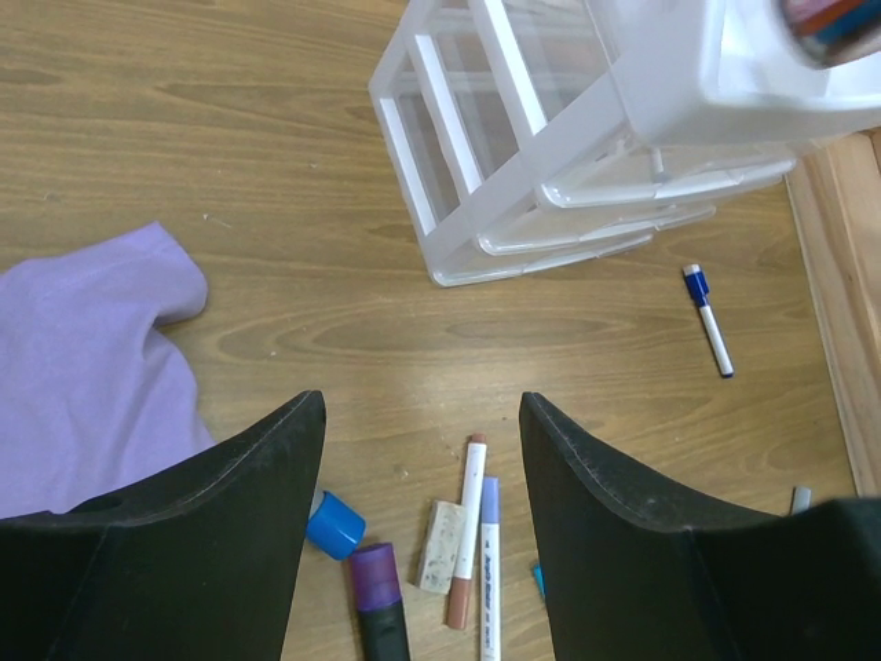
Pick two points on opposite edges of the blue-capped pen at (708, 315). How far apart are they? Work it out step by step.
Real span ≈ 11.1 cm
Edges: (689, 265), (732, 375)
Span in the image = √((732 - 689)² + (375 - 265)²) = 118 px
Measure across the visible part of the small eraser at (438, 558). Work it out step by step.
Real span ≈ 5.3 cm
Edges: (431, 591), (450, 503)
Span in the image = √((450 - 431)² + (591 - 503)²) = 90 px
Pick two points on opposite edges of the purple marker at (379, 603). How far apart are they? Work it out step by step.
Real span ≈ 2.5 cm
Edges: (357, 607), (401, 601)
Span in the image = √((401 - 357)² + (607 - 601)²) = 44 px
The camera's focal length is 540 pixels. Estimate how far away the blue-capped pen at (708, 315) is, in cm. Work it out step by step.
Distance = focal length × real span / span in the image = 540 × 11.1 / 118 = 50.8 cm
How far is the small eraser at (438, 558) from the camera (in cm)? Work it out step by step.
Distance = focal length × real span / span in the image = 540 × 5.3 / 90 = 31.8 cm
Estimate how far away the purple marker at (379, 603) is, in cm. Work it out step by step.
Distance = focal length × real span / span in the image = 540 × 2.5 / 44 = 30.7 cm
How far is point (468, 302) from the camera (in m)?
0.401
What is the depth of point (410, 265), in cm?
38.7
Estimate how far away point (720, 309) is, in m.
0.528
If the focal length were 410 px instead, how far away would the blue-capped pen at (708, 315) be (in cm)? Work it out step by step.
Distance = focal length × real span / span in the image = 410 × 11.1 / 118 = 38.6 cm
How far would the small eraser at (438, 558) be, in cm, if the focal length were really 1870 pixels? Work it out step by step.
Distance = focal length × real span / span in the image = 1870 × 5.3 / 90 = 110.1 cm
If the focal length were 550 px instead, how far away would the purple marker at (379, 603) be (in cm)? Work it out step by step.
Distance = focal length × real span / span in the image = 550 × 2.5 / 44 = 31.2 cm
